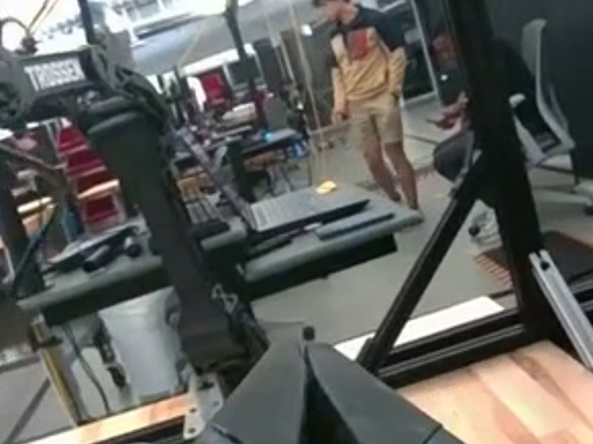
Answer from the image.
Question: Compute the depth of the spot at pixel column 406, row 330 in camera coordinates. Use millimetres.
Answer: I'd say 881 mm.

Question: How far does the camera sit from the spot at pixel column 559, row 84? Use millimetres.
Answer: Roughly 3601 mm.

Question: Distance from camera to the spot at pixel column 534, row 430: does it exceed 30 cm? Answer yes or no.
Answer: yes

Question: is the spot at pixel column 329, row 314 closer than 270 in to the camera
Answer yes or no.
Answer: yes

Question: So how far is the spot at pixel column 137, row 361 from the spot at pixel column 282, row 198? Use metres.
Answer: approx 1.595 m

